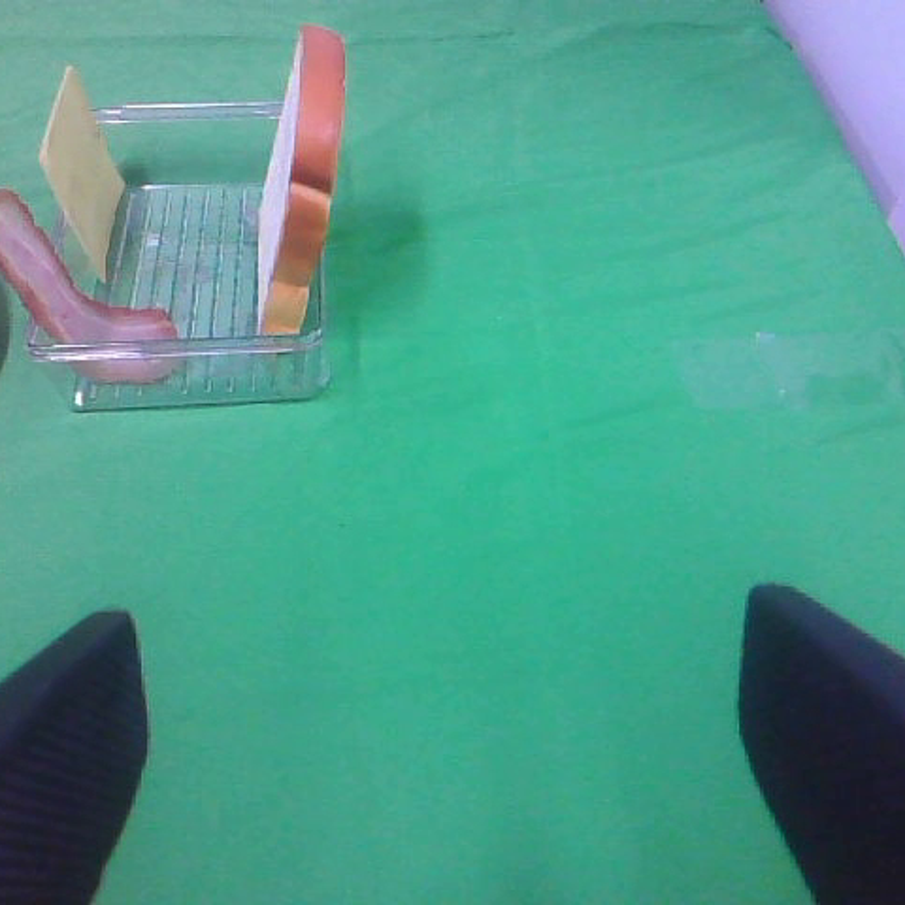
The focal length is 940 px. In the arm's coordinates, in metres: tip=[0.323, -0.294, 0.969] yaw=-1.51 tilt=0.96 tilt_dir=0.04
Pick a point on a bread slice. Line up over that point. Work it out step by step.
Bread slice: pixel (300, 180)
Spot straight below the gripper: below the picture
Gap right in the picture ≈ -0.044 m
Gap up in the picture ≈ 0.269 m
Picture right, in the arm's axes = (cos(yaw), sin(yaw)) = (cos(-1.51), sin(-1.51)) = (0.061, -0.998)
Picture up, in the arm's axes = (-sin(yaw), cos(yaw)) = (0.998, 0.061)
Move = gap right * picture right + gap up * picture up = -0.044 * (0.061, -0.998) + 0.269 * (0.998, 0.061) = (0.266, 0.060) m
New position = tip + move = (0.323, -0.294) + (0.266, 0.060) = (0.589, -0.234) m
Distance to move = sqrt(0.266^2 + 0.060^2) = 0.273 m
Lined up before the move (within 0.02 m)? 0.273 >= 0.02, so no
